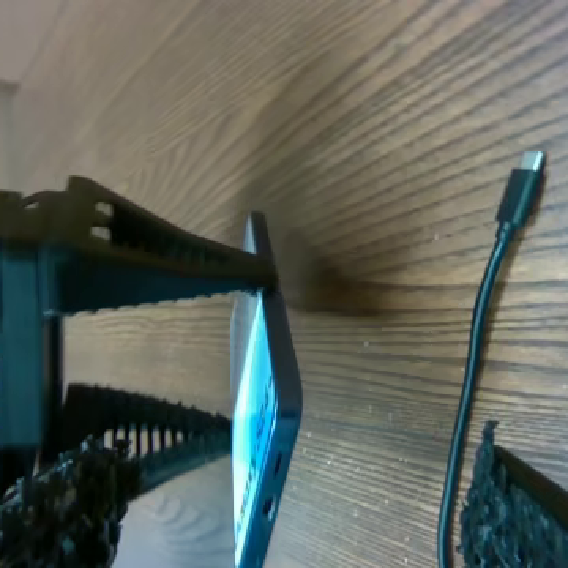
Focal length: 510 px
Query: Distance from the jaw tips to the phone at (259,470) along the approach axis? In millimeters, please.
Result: 34
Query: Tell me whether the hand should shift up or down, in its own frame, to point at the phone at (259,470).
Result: down
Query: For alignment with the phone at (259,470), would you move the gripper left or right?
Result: left
